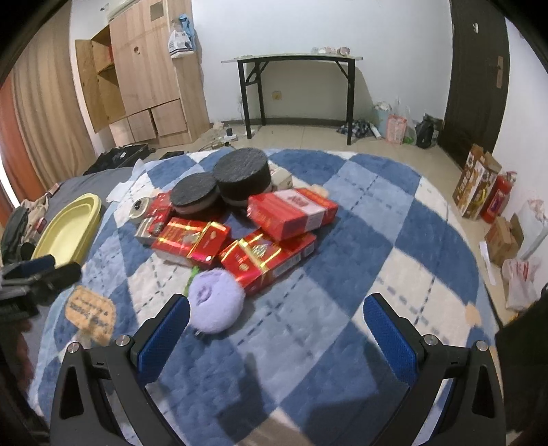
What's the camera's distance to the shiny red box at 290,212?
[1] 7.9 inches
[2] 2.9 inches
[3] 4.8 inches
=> 1
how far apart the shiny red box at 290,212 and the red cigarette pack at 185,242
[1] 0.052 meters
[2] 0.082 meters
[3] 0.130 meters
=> 3
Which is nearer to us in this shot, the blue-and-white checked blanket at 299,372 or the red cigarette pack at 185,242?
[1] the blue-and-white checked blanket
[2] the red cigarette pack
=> 1
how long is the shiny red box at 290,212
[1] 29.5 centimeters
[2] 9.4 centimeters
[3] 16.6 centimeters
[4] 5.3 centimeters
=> 2
